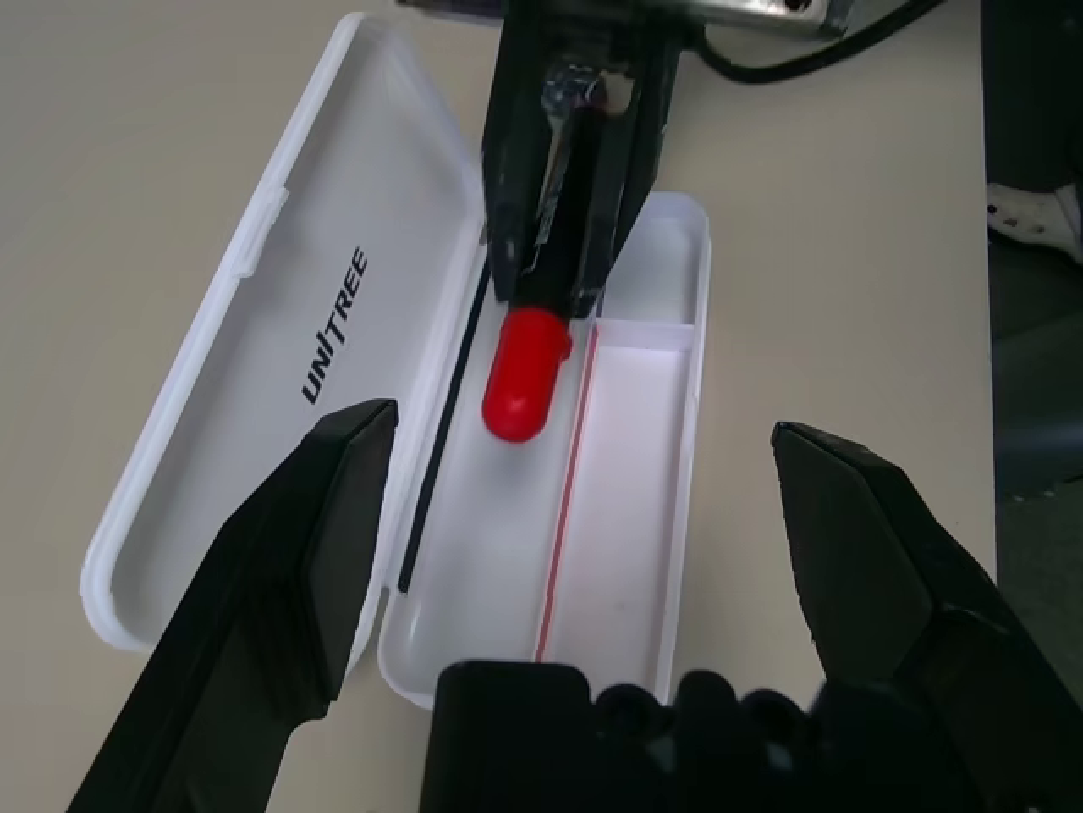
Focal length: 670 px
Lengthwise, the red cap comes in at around 39 millimetres.
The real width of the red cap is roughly 18 millimetres.
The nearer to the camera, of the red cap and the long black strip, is the red cap.
